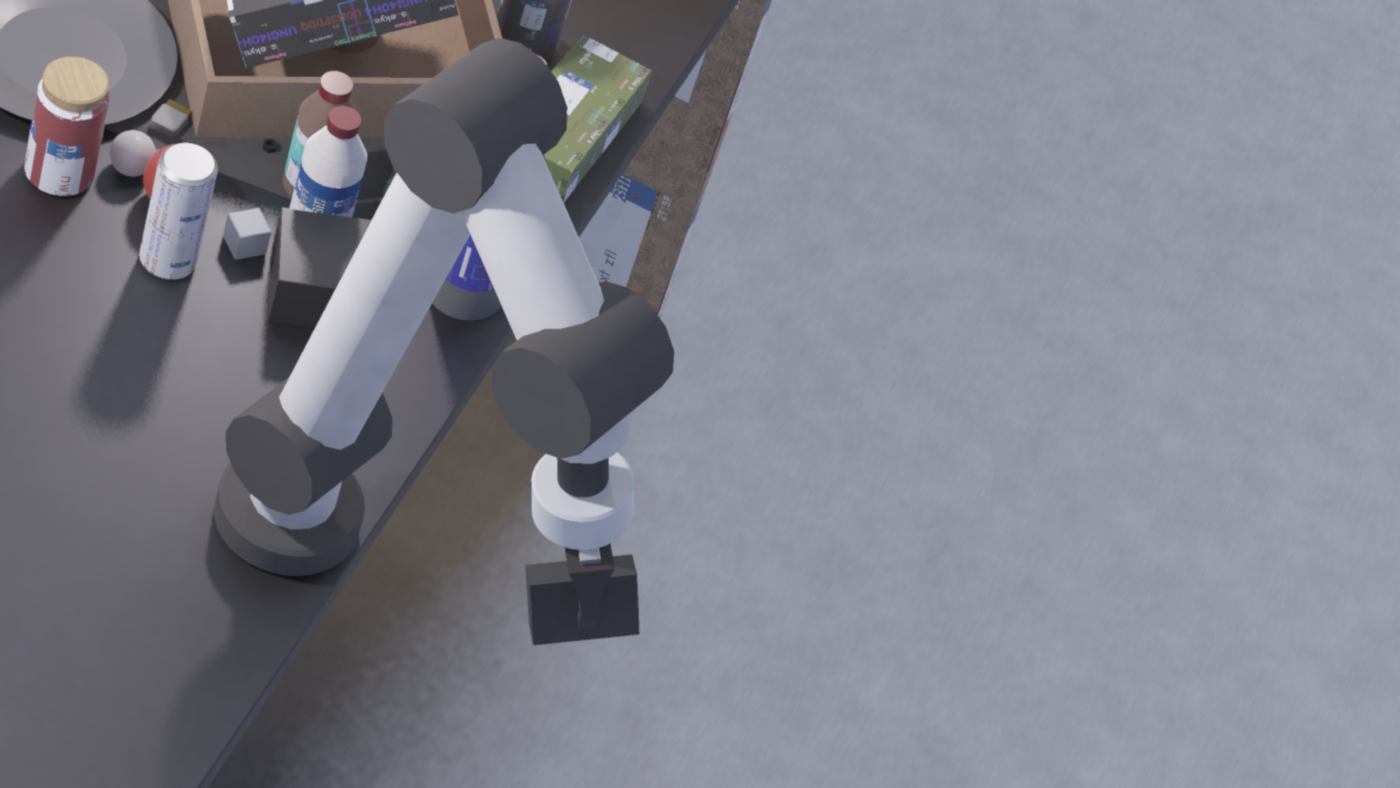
Give an estimate of the distance between the jar at pixel (67, 126) and the box at pixel (563, 603). Answer: 0.71 metres.
Which of these is closer to the viewer: pixel (687, 640) or pixel (453, 149)? Answer: Pixel (453, 149).
i need the depth for the jar at pixel (67, 126) Answer: 3.75 metres.
